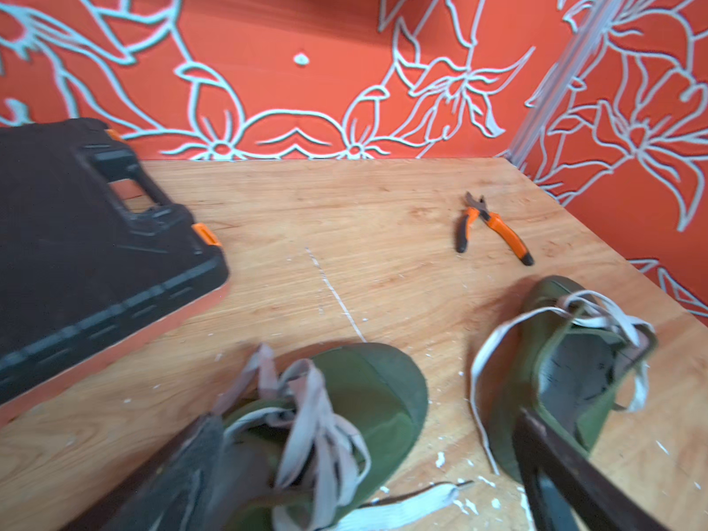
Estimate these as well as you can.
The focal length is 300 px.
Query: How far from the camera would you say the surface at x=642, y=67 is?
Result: I'd estimate 52.2 cm.
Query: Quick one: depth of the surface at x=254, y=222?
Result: Depth: 38.3 cm.
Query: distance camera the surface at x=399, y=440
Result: Maybe 21.4 cm.
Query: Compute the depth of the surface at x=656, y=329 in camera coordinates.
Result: 41.5 cm, roughly.
